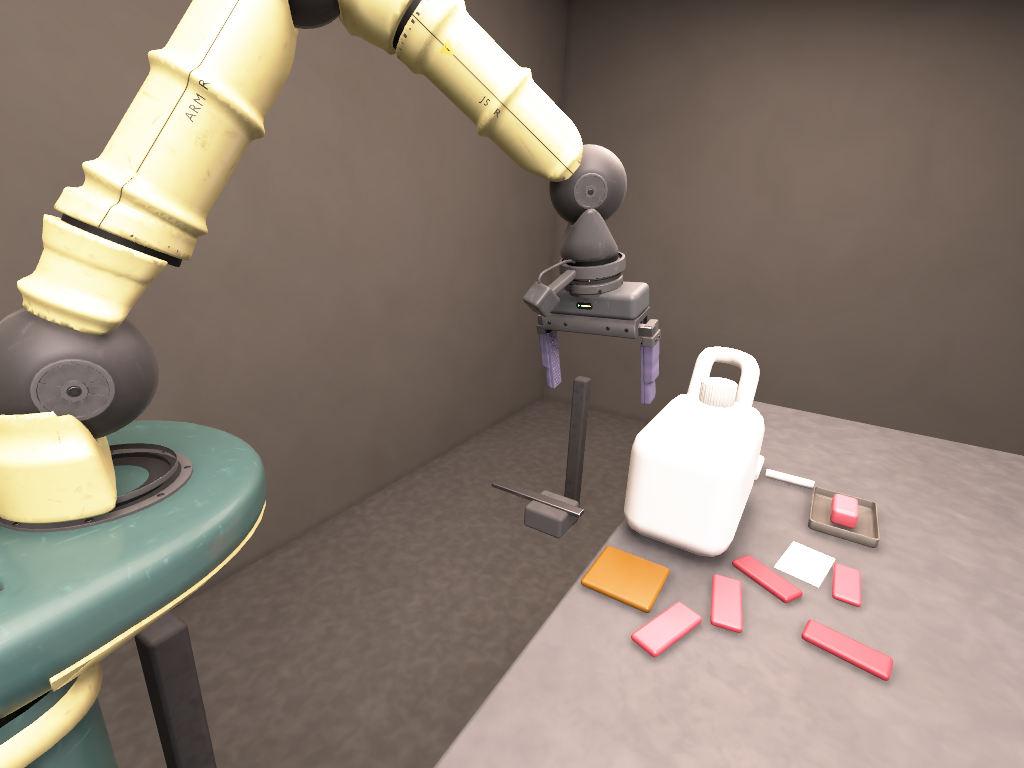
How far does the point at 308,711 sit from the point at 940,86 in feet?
11.579

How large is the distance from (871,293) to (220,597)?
3.285 metres

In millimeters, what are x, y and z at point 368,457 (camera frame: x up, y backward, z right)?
(-351, -2463, -685)

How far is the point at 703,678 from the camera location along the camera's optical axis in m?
0.762

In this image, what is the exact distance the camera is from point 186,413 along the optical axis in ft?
5.562

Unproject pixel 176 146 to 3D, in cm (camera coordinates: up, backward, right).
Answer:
(18.1, -39.3, -25.6)

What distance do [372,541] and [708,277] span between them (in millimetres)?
2382

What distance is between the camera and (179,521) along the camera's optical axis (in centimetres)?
42.1

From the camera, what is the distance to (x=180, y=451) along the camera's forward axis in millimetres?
529

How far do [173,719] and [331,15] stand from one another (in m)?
1.055

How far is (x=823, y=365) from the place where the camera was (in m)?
2.897

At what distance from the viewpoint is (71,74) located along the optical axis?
1287 millimetres

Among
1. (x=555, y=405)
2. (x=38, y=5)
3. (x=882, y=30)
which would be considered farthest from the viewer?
(x=555, y=405)

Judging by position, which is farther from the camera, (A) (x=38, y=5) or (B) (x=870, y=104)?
(B) (x=870, y=104)

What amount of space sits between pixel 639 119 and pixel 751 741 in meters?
3.188

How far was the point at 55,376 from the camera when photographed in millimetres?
379

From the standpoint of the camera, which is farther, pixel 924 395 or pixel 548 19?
pixel 548 19

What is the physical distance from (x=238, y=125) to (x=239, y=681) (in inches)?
65.89

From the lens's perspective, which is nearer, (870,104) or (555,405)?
(870,104)

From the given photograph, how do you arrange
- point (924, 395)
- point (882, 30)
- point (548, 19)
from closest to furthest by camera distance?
1. point (882, 30)
2. point (924, 395)
3. point (548, 19)

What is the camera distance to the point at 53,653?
1.083 feet

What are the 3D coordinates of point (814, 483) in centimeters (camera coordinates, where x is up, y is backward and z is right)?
(-25.8, -133.9, 78.4)

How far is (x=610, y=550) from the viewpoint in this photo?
1.018 meters
